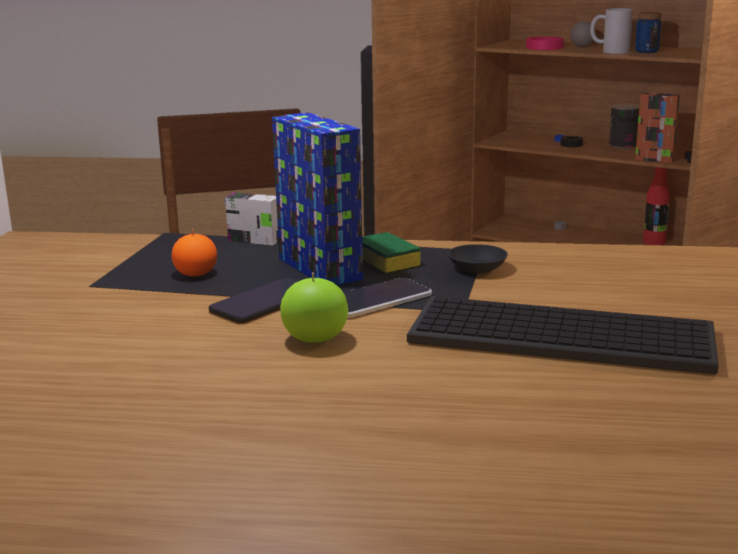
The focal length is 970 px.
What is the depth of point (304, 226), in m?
1.382
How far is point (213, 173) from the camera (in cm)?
288.0
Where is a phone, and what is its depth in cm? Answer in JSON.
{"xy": [383, 296], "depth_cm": 130.2}
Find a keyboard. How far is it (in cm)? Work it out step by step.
Pixel: (568, 334)
Opposite edges: (417, 317), (716, 347)
Apparent size = sqrt((716 - 417)^2 + (347 - 317)^2) = 301 px
Actual size: about 35.6 cm
Distance = focal length * actual size / apparent size = 970 * 35.6 / 301 = 114.7 cm
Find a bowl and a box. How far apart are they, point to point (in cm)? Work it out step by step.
Bowl: pixel (477, 258), depth: about 144.9 cm
Box: pixel (251, 218), depth: about 154.1 cm
Difference across the image: about 35.6 cm
Depth difference = 154.1 - 144.9 = 9.2 cm
Total distance = sqrt(difference across the image^2 + depth difference^2) = sqrt(35.6^2 + 9.2^2) = 36.8 cm
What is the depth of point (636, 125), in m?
2.569
